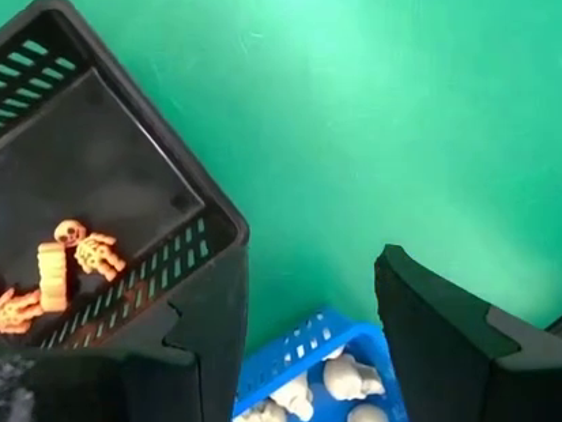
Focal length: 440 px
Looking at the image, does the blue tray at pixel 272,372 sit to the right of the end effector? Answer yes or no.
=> No.
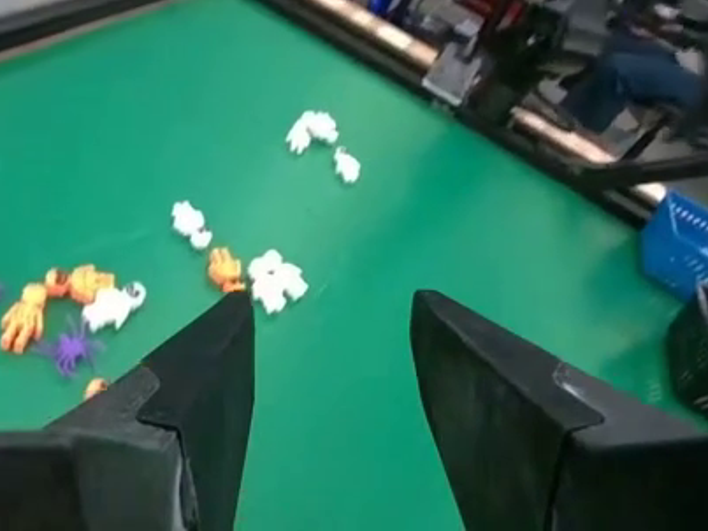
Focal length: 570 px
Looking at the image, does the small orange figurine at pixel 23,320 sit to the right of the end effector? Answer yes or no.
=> No.
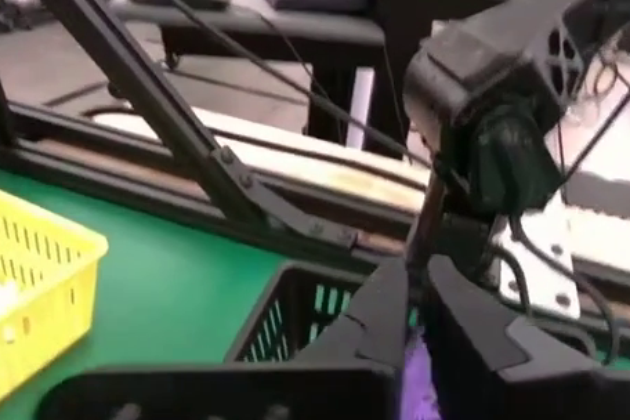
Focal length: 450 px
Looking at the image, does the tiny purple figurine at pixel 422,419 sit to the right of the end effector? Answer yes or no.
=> Yes.
